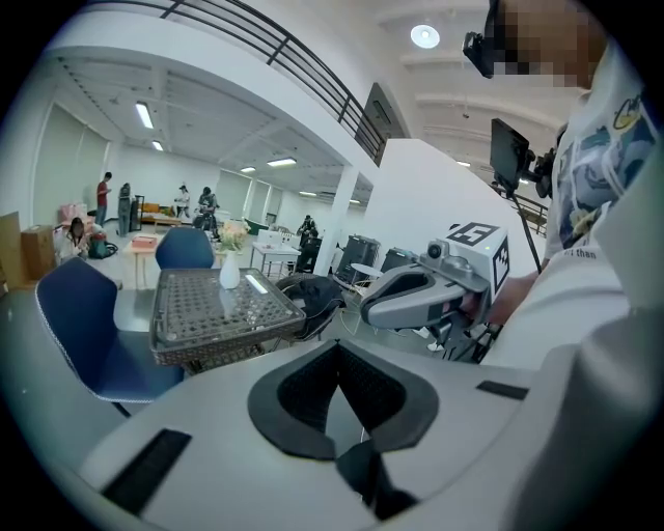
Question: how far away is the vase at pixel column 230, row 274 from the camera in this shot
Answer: Approximately 71 centimetres

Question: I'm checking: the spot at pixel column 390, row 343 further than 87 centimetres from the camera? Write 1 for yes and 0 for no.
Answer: 1

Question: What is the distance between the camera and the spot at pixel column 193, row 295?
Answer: Approximately 58 centimetres

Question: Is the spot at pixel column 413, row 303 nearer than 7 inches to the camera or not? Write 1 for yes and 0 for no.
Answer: 1

